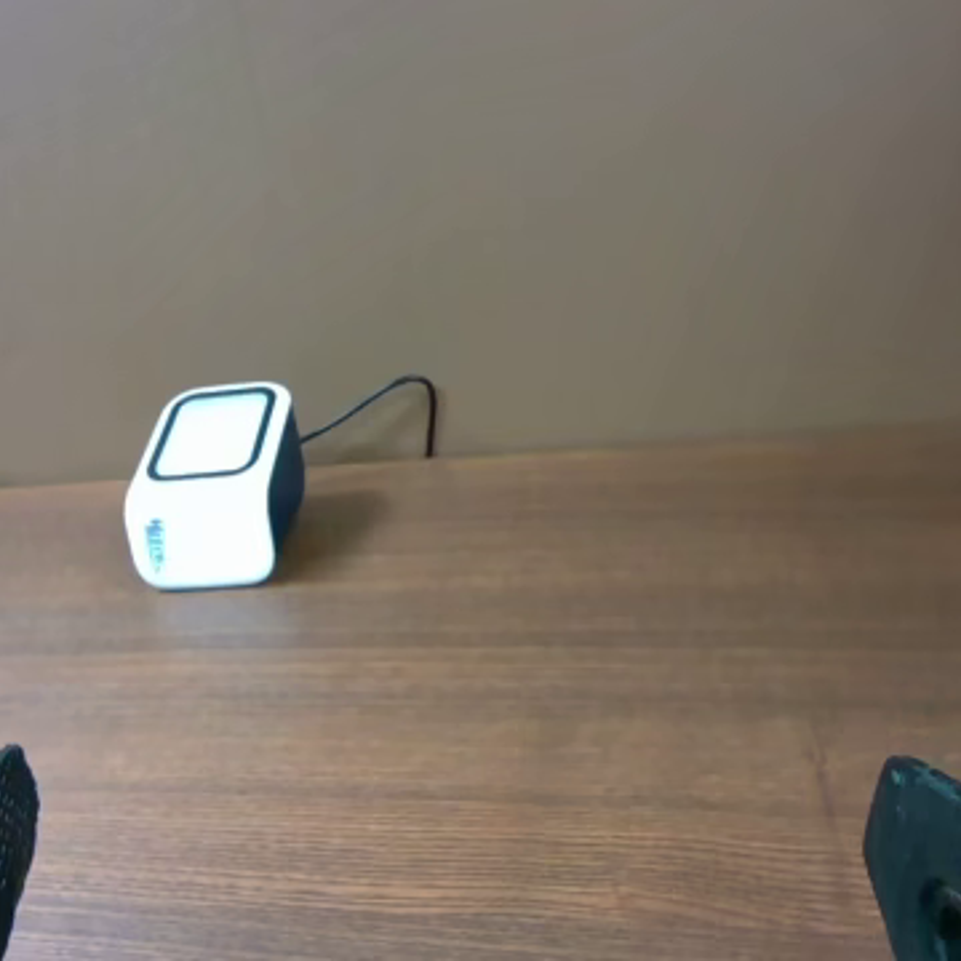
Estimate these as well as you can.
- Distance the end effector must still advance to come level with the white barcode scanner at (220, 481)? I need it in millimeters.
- Something like 384 millimeters.
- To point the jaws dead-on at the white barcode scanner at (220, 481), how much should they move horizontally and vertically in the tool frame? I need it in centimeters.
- The gripper should go 13.7 centimeters left and 14.0 centimeters down.
